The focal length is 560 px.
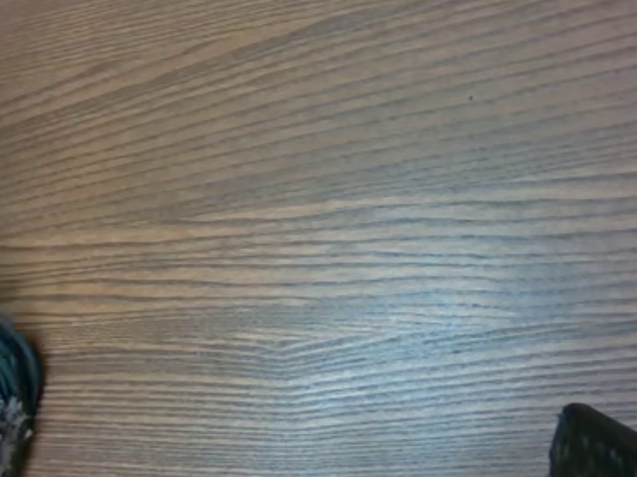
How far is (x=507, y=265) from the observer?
10.72 inches

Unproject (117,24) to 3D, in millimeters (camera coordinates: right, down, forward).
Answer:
(-139, -148, 374)

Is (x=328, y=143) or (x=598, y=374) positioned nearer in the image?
(x=598, y=374)

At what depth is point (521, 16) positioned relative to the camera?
30.9 centimetres

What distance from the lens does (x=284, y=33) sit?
340 mm

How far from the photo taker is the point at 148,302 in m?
0.31

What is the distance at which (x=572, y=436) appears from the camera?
92 mm

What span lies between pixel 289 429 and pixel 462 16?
0.24 metres

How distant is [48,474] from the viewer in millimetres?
290

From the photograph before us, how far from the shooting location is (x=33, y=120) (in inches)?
14.34

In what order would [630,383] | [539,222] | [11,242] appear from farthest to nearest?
[11,242] → [539,222] → [630,383]

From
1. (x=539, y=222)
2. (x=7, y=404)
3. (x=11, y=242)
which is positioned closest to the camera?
(x=539, y=222)

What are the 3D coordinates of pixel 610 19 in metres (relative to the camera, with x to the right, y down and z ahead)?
(0.153, -0.115, 0.297)

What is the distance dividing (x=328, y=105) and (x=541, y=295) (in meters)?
0.15

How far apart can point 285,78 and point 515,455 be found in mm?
232

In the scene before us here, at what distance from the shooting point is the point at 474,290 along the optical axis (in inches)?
10.70

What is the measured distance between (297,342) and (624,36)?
9.04 inches

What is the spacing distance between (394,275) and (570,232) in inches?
3.35

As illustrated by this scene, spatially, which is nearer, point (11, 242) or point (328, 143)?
point (328, 143)

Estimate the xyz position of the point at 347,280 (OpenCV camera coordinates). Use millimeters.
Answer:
(14, 21, 286)

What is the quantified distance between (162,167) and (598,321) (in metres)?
0.24

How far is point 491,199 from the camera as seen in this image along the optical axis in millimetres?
283

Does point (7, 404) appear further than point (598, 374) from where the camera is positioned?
Yes
